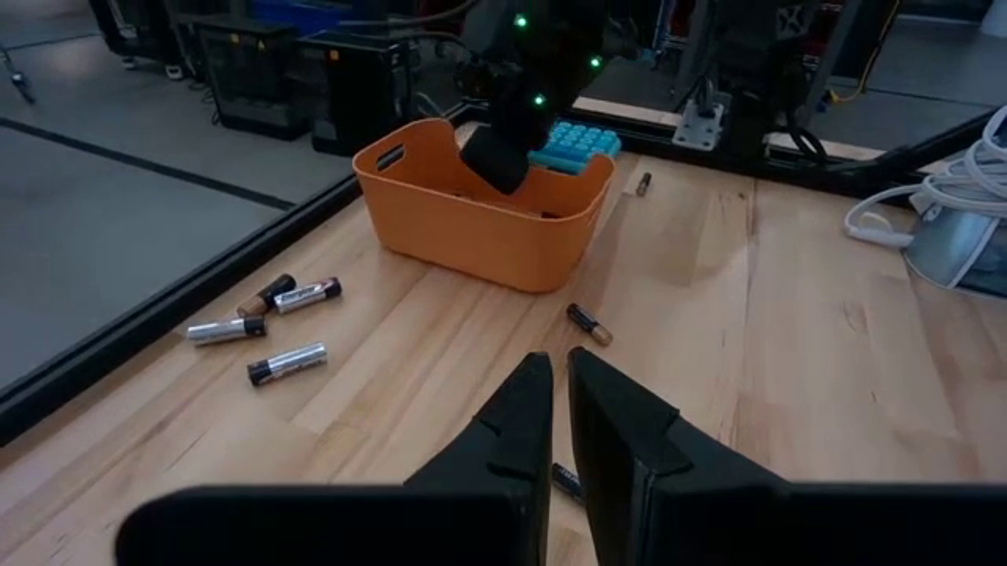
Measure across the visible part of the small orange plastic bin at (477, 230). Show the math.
Real size ~ 18.7 cm
Opposite edges: (359, 178), (591, 229)
Size in the image = sqrt((591 - 359)**2 + (229 - 178)**2) = 238 px
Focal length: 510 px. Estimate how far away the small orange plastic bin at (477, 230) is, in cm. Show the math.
Distance from the camera = focal length * real size / size in the image = 510 * 18.7 / 238 = 40.1 cm
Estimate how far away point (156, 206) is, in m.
2.114
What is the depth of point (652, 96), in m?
3.231
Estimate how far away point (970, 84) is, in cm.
371.4
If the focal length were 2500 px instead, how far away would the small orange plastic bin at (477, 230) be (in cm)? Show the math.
Distance from the camera = focal length * real size / size in the image = 2500 * 18.7 / 238 = 196.4 cm
